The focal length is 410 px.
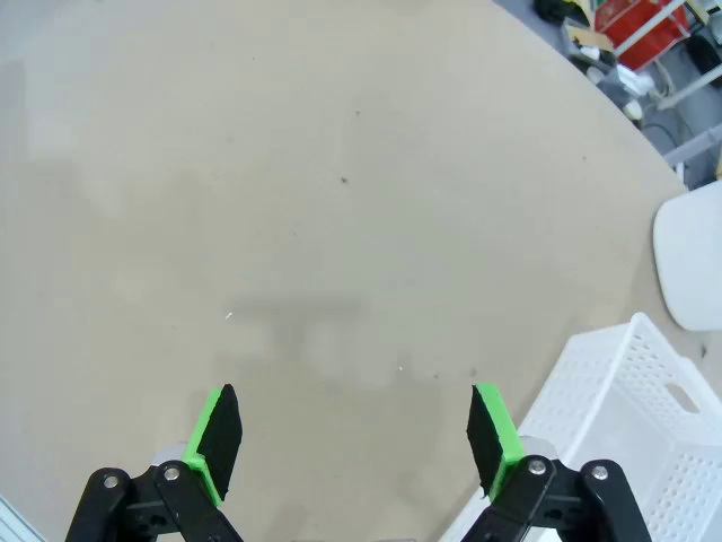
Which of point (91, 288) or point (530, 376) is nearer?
point (91, 288)

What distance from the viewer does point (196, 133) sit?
24.8 cm

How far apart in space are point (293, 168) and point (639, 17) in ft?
6.654

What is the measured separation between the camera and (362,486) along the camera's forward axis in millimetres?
238

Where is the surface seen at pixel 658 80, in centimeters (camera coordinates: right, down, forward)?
(163.8, -110.6, 163.0)

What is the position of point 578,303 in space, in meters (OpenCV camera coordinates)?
(0.167, 0.017, 0.285)

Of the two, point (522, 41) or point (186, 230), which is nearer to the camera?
point (186, 230)

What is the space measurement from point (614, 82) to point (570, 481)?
1781 millimetres

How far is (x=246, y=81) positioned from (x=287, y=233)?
0.117 metres

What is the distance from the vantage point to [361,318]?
25.3 centimetres

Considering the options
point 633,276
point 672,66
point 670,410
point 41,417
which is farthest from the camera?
point 672,66

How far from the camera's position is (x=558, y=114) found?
308 millimetres

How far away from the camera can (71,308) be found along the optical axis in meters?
0.218

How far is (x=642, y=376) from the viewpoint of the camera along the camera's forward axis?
0.252m

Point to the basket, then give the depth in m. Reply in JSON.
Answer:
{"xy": [632, 395], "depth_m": 0.281}

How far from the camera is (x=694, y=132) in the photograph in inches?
64.67

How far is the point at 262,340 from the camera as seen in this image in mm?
240

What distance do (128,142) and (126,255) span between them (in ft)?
0.263
